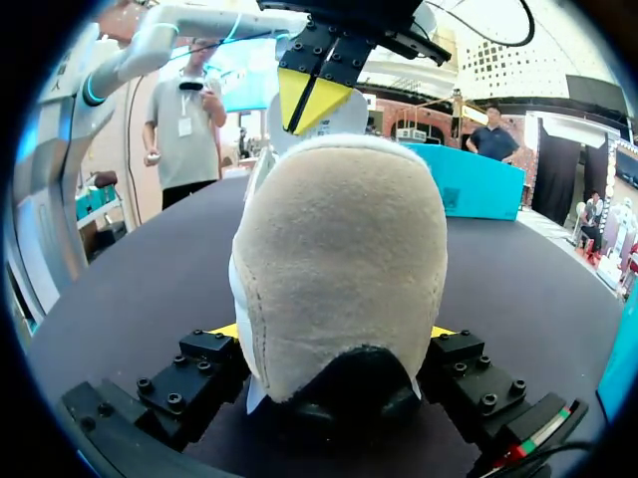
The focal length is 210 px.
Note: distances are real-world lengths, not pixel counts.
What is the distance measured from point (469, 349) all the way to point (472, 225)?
364 millimetres

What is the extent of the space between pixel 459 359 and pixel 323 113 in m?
0.134

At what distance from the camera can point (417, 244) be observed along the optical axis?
5.8 centimetres

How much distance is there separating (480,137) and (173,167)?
279.2cm

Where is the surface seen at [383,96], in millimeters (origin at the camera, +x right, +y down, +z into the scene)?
(1494, -4418, 4955)

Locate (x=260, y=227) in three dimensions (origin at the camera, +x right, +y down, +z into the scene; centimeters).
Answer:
(-2.0, -0.5, 5.7)

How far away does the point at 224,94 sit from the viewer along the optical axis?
103.1 centimetres

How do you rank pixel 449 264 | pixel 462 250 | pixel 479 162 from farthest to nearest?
pixel 479 162
pixel 462 250
pixel 449 264

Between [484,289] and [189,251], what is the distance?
1.189 feet

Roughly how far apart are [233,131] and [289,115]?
4.893 meters

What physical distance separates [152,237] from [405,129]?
5670 mm

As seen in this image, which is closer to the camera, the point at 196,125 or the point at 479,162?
the point at 479,162

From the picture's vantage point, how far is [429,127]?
4.942m

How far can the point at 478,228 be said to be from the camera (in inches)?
13.17

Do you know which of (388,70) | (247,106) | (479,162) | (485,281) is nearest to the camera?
(485,281)

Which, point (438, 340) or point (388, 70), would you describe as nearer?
point (438, 340)

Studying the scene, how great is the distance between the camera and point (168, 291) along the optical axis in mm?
163

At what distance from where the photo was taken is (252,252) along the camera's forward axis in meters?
0.057

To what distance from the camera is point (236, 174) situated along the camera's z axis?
6.702ft

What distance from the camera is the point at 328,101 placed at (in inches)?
3.71

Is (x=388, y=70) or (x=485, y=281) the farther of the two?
(x=388, y=70)

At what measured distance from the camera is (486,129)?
1.628 metres

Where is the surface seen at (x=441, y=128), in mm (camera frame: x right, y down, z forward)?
(3132, -3364, 4818)
